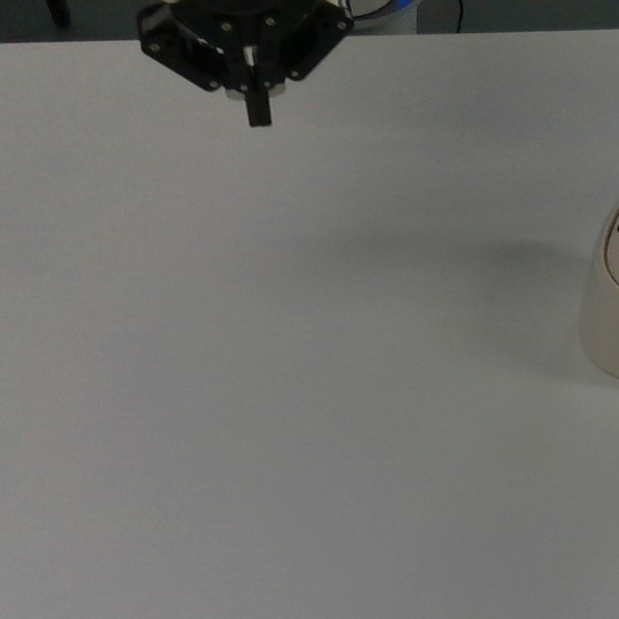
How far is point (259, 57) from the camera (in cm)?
61.7
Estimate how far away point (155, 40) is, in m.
0.596
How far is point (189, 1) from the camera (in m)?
0.576
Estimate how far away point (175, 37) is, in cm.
60.3
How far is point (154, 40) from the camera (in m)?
0.596
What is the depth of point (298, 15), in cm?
60.1
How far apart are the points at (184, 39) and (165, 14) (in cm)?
2.9
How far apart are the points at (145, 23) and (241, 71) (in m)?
0.063
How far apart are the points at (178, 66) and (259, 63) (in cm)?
4.9
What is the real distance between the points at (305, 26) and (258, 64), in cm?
3.8
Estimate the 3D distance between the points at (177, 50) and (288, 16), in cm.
7.0
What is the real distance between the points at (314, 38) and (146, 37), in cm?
9.9
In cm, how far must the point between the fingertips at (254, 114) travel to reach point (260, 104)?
2.5
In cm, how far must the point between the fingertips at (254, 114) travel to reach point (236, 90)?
4.2
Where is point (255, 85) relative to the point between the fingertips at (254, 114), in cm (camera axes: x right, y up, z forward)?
0.8, 0.6, -4.4
